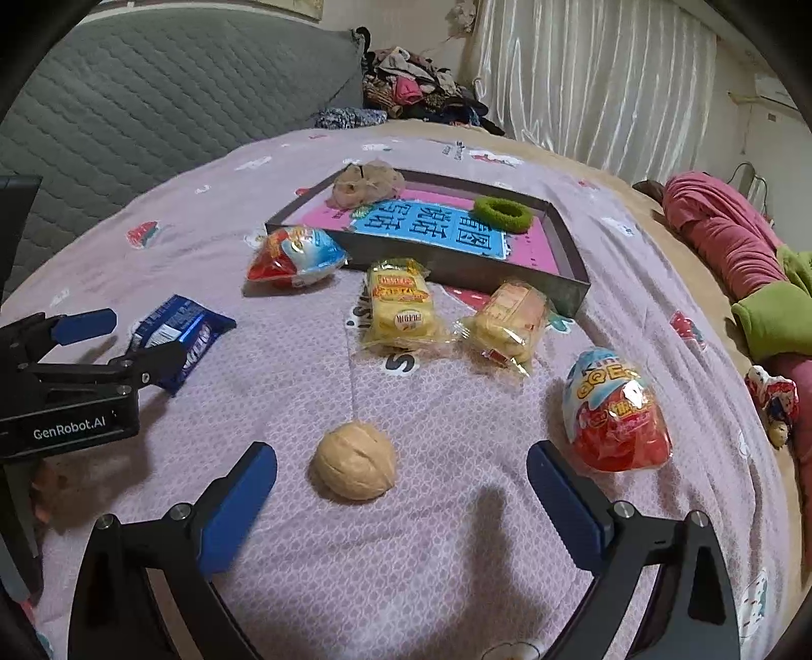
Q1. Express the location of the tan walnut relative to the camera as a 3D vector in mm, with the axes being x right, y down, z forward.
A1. (-19, 41, 115)

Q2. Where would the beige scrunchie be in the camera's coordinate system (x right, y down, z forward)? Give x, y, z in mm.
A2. (-43, -213, 343)

